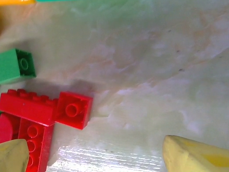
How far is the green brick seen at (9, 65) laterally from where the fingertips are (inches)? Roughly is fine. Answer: left 4 inches
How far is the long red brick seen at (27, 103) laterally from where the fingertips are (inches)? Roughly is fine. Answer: left 3 inches
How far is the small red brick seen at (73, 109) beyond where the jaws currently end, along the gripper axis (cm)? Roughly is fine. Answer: about 8 centimeters
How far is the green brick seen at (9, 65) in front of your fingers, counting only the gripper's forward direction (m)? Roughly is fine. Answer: about 0.10 meters
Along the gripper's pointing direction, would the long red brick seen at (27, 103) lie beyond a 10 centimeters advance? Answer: no
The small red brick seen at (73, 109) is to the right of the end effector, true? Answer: no
